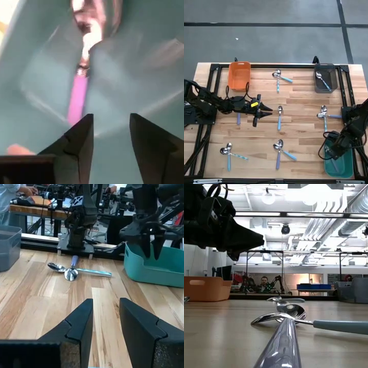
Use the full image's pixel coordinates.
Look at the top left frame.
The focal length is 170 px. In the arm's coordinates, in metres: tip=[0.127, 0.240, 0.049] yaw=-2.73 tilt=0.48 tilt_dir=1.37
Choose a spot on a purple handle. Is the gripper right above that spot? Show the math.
Purple handle: at (78, 97)
Going straight down, the gripper lands at: (126, 73)
Gap right in the image ≈ -0.047 m
Gap up in the image ≈ -0.040 m
Image right, in the arm's axes = (cos(yaw), sin(yaw)) = (cos(-2.73), sin(-2.73)) = (-0.916, -0.400)
Image up, in the arm's axes = (-sin(yaw), cos(yaw)) = (0.400, -0.916)
Move = gap right * image right + gap up * image up = -0.047 * (-0.916, -0.400) + (-0.040) * (0.400, -0.916) = (0.027, 0.055) m
Goal = tip + move = (0.127, 0.240) + (0.027, 0.055) = (0.154, 0.295) m
Length of the move = sqrt(0.027^2 + 0.055^2) = 0.061 m
Lined up (within 0.02 m)? 0.061 >= 0.02, so no
